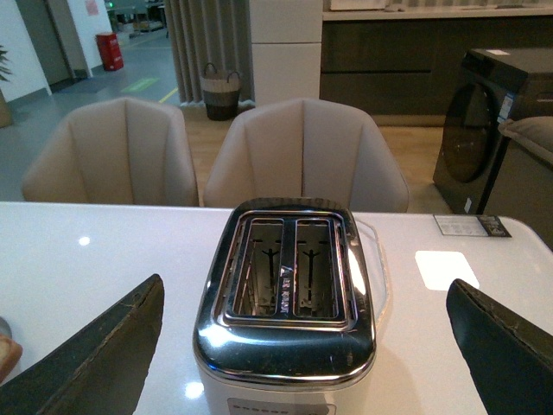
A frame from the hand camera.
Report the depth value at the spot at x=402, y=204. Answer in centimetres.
Maybe 82.7 centimetres.

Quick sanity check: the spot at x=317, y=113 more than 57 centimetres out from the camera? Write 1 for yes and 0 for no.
1

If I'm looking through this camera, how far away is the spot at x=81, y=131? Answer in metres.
0.971 metres or so.

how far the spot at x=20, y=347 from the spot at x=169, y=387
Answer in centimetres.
Somewhere around 20.7 centimetres.

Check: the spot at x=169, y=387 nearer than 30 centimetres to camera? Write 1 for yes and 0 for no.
0

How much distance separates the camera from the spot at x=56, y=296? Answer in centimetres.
Roughly 56.8 centimetres.

